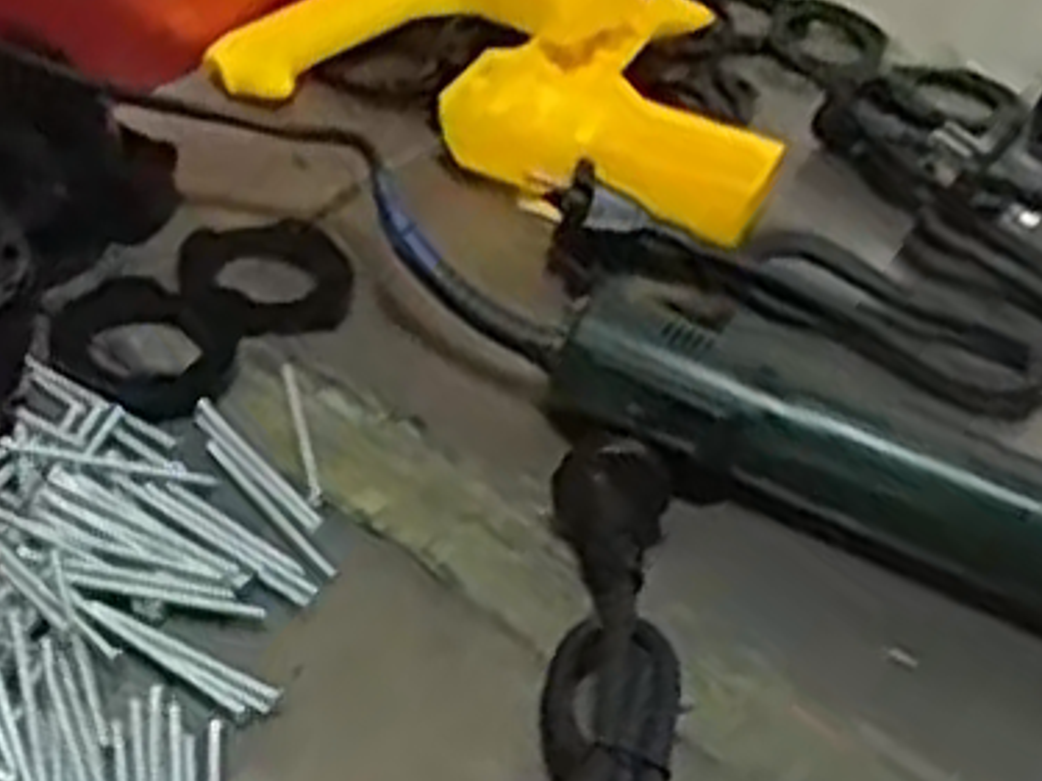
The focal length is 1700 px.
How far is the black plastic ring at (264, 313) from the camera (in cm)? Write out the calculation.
Edge pixels: (176, 281), (354, 275)
Real span ≈ 6.1 cm
Span in the image = sqrt((354 - 176)^2 + (281 - 275)^2) = 178 px
Depth = focal length * real span / span in the image = 1700 * 6.1 / 178 = 58.3 cm
